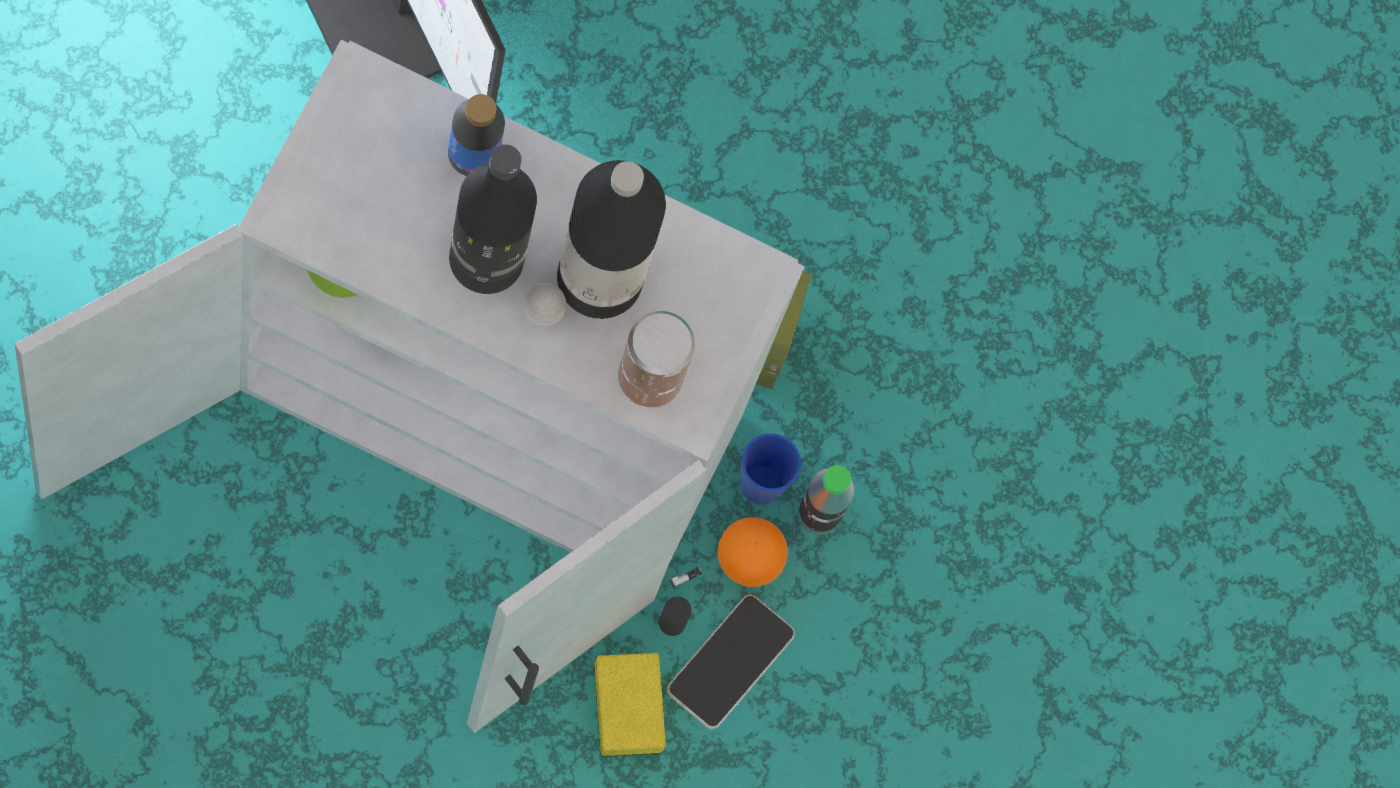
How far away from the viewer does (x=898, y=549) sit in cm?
498.5

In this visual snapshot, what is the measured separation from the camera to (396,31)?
5.087m

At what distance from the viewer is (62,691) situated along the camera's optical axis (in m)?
4.837

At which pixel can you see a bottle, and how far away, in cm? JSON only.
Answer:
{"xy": [610, 238], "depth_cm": 421.1}

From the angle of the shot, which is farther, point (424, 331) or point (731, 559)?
point (731, 559)

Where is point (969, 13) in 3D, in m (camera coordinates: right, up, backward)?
(0.318, 0.449, -5.181)

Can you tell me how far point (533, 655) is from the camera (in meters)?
4.678

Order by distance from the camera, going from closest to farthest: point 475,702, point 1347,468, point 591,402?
1. point 591,402
2. point 475,702
3. point 1347,468

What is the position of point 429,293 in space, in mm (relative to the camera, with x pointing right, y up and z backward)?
(-273, 101, -4428)

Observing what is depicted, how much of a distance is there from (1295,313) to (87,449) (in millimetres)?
1407

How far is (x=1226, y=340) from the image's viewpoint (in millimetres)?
5099

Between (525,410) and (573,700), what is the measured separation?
48.0cm

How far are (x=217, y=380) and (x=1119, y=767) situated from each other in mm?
1099

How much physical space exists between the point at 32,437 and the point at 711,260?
2.507 feet

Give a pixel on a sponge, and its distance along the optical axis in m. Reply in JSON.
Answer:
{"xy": [629, 704], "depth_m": 4.862}

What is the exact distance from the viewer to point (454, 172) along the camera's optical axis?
4.467 m

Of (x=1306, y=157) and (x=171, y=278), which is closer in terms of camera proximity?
(x=171, y=278)

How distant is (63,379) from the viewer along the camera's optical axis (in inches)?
178.06

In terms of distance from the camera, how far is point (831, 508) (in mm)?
4875
